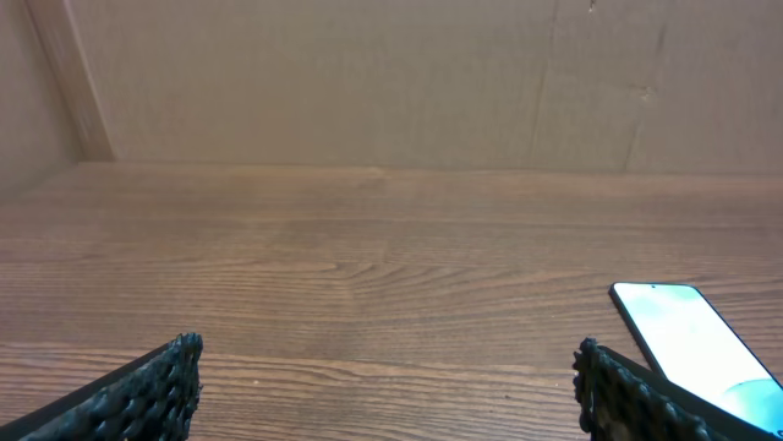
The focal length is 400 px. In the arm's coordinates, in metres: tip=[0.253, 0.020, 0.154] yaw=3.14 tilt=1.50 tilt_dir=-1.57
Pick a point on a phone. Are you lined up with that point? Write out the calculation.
Phone: at (694, 350)
Going straight down, the gripper lands: below the image
Gap right in the image ~ 0.231 m
Gap up in the image ~ 0.144 m
Image right, in the arm's axes = (cos(yaw), sin(yaw)) = (cos(3.14), sin(3.14)) = (-1.000, 0.002)
Image up, in the arm's axes = (-sin(yaw), cos(yaw)) = (-0.002, -1.000)
Move = gap right * image right + gap up * image up = 0.231 * (-1.000, 0.002) + 0.144 * (-0.002, -1.000) = (-0.231, -0.144) m
Goal = tip + move = (0.253, 0.020) + (-0.231, -0.144) = (0.022, -0.124) m
Distance to move = sqrt((-0.231)**2 + (-0.144)**2) = 0.272 m
Lined up (within 0.02 m)? 0.272 >= 0.02, so no
